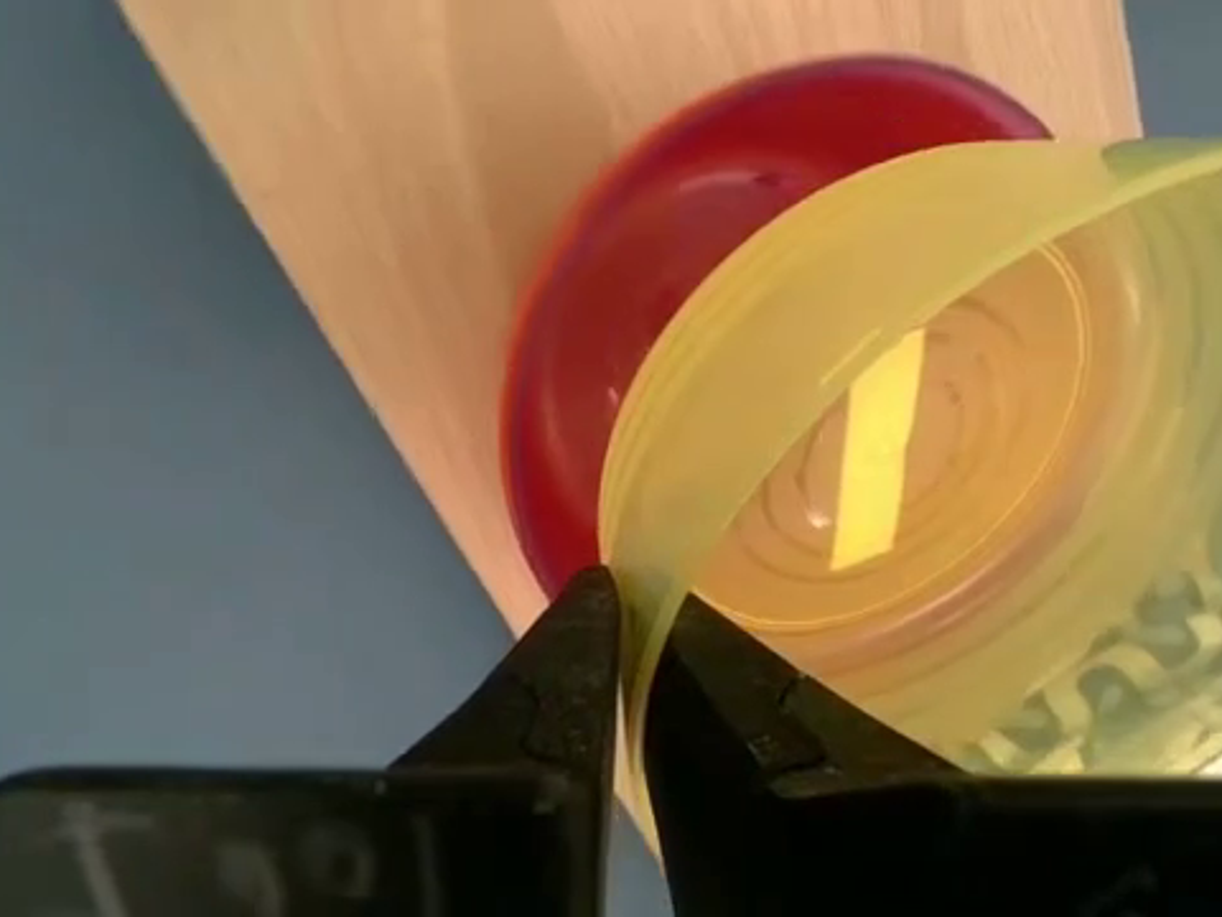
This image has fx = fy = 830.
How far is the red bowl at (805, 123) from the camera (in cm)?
15.8
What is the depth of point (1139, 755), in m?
0.140
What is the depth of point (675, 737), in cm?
7.9
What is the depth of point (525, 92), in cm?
16.3
